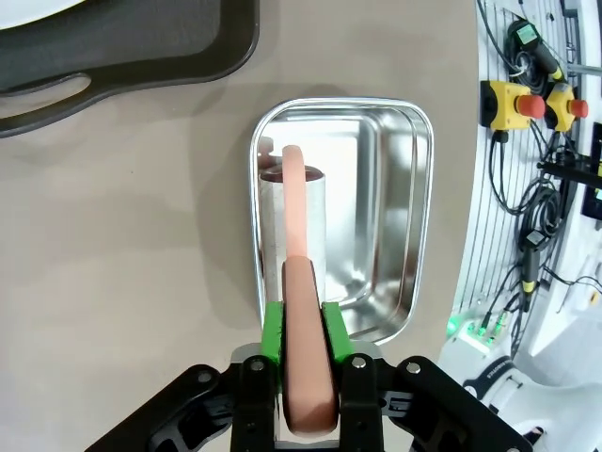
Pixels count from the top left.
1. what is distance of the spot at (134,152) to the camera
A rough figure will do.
20 cm
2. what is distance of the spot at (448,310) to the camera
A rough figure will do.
38 cm
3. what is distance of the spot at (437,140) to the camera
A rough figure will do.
29 cm
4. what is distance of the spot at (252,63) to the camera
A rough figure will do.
21 cm
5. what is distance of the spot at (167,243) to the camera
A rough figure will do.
23 cm
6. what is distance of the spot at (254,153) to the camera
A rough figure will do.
17 cm
